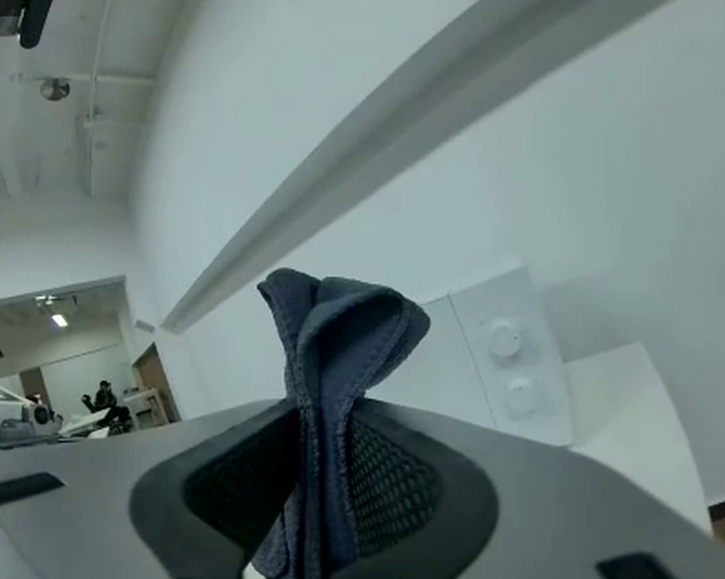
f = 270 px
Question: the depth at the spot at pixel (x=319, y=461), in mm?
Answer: 92 mm

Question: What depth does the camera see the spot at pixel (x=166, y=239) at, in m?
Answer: 1.645 m

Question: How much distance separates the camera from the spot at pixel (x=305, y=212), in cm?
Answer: 102.4 cm

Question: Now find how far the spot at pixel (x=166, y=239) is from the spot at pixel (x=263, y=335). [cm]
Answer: 107.5 cm

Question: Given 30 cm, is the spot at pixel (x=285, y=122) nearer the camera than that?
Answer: no

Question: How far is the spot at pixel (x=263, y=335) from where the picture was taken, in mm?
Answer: 1419 mm

